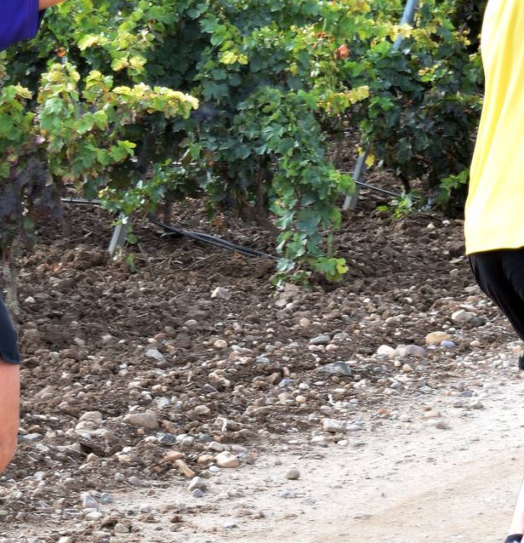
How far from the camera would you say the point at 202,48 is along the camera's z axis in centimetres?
865

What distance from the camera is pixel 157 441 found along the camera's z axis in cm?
559

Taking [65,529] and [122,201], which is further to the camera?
[122,201]

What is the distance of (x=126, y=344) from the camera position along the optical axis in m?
6.73

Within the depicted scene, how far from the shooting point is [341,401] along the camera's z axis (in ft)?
20.5

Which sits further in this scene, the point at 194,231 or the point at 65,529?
the point at 194,231

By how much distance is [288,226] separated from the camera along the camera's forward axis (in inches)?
317

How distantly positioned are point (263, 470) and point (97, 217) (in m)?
4.30

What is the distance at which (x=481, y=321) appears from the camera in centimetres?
744

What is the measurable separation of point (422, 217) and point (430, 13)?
1.46 metres

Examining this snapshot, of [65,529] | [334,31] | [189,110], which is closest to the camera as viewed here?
[65,529]

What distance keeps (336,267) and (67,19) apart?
2184 millimetres

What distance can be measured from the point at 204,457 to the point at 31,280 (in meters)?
2.56

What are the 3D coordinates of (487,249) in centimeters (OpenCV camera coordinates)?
(52, -5, 334)

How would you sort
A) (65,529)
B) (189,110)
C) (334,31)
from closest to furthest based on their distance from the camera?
(65,529)
(189,110)
(334,31)

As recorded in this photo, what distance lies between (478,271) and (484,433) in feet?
8.13

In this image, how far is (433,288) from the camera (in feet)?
26.5

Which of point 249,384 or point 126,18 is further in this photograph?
point 126,18

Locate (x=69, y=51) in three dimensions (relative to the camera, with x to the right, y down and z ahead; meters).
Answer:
(-1.16, -1.33, 8.55)

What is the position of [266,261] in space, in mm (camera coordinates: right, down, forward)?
(27, -58, 8465)

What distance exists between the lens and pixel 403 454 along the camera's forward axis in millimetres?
5609

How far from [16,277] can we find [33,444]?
1933 millimetres

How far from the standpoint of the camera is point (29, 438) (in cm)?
550
